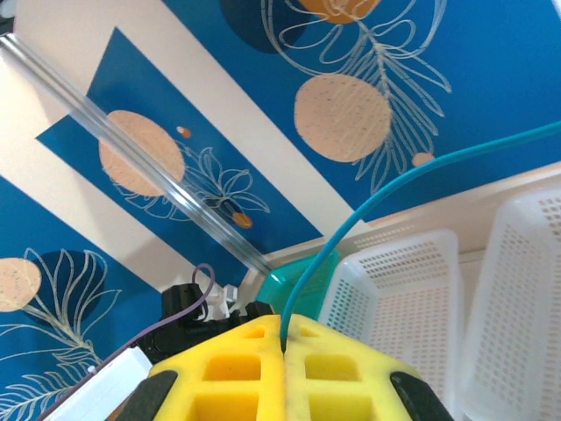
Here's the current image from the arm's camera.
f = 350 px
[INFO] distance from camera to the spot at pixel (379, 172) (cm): 64
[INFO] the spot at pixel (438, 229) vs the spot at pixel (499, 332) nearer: spot at pixel (499, 332)
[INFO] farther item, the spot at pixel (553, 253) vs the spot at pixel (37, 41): spot at pixel (37, 41)
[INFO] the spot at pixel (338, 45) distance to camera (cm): 50
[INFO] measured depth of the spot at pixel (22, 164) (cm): 73
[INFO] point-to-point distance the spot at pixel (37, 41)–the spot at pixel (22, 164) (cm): 27
